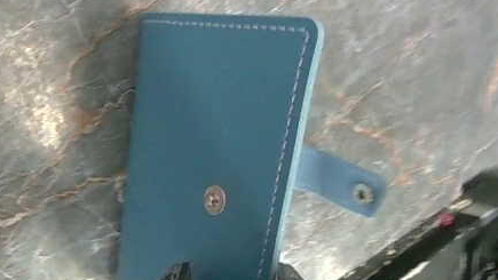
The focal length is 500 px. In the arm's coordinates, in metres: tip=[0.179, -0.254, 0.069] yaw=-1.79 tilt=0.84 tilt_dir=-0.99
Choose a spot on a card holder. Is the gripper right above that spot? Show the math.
Card holder: at (219, 144)
Going straight down, the gripper lands at: (231, 275)
Gap right in the image: about 0.003 m
Gap up in the image: about 0.039 m
Image right, in the arm's axes = (cos(yaw), sin(yaw)) = (cos(-1.79), sin(-1.79)) = (-0.217, -0.976)
Image up, in the arm's axes = (-sin(yaw), cos(yaw)) = (0.976, -0.217)
Move = gap right * image right + gap up * image up = 0.003 * (-0.217, -0.976) + 0.039 * (0.976, -0.217) = (0.037, -0.011) m
Target = tip + move = (0.179, -0.254) + (0.037, -0.011) = (0.216, -0.265) m
Length of the move = sqrt(0.037^2 + (-0.011)^2) = 0.039 m
Lined up (within 0.02 m)? 0.039 >= 0.02, so no
